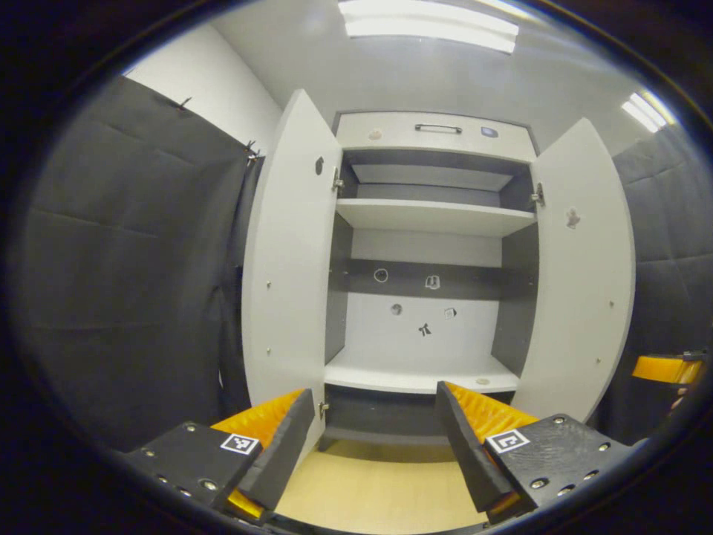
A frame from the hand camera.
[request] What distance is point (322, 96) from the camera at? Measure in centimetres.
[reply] Roughly 103.2 centimetres from the viewpoint.
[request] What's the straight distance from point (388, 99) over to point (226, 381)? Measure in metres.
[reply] approx 1.679 metres
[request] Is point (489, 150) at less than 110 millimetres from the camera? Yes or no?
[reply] No.
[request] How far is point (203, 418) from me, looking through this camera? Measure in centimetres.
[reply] About 59.7 centimetres.
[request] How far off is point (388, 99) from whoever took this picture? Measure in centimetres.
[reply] It's roughly 95.5 centimetres from the lens.
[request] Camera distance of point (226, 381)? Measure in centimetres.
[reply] The camera is 73.0 centimetres from point (226, 381).
